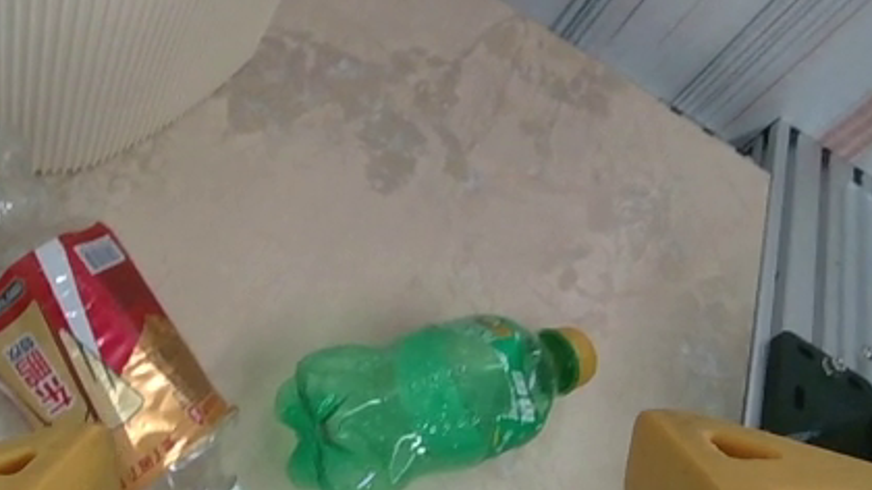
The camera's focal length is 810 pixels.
Looking at this image, is the red-labelled bottle at (98, 360) placed to the right or the left of the green bottle at (420, 407)?
Answer:
left
Robot gripper fingers open to 0.02 metres: is the green bottle at (420, 407) too wide to fit between them?
Answer:
yes
